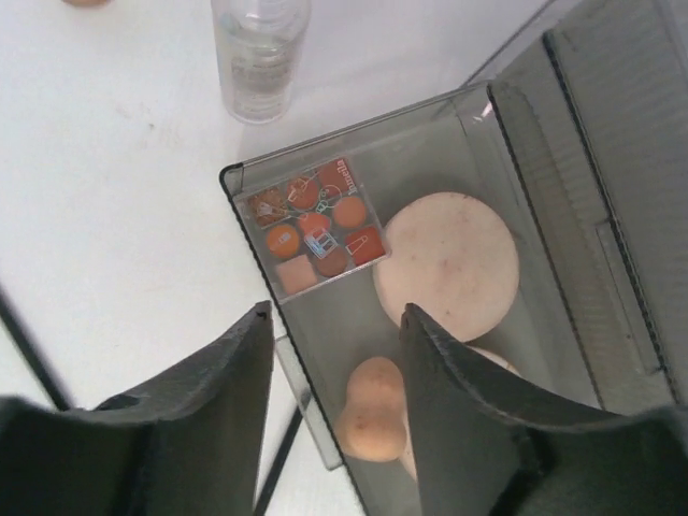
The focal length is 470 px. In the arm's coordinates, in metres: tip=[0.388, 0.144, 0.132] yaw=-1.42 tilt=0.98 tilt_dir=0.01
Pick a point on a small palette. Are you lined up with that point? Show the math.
Small palette: pixel (314, 233)
Spot straight below the gripper: (297, 301)
Offset right in the image ≈ 0.008 m
Offset up in the image ≈ 0.038 m
Image right, in the arm's axes = (cos(yaw), sin(yaw)) = (cos(-1.42), sin(-1.42)) = (0.150, -0.989)
Image up, in the arm's axes = (-sin(yaw), cos(yaw)) = (0.989, 0.150)
Move = offset right × image right + offset up × image up = 0.008 × (0.150, -0.989) + 0.038 × (0.989, 0.150) = (0.039, -0.002) m
New position = tip + move = (0.388, 0.144) + (0.039, -0.002) = (0.427, 0.142) m
Length of the move = √(0.039² + (-0.002)²) = 0.039 m
Lined up (within 0.02 m)? 0.039 ≥ 0.02, so no
